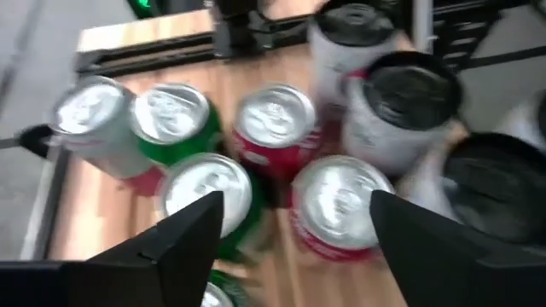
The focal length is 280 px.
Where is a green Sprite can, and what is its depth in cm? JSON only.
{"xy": [207, 173], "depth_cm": 17.1}
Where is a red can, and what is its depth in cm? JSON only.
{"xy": [277, 133], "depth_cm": 18.0}
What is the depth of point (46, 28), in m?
2.176
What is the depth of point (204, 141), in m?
0.192
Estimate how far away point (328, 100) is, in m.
0.205
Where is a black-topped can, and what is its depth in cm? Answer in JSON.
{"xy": [404, 92], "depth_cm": 15.2}
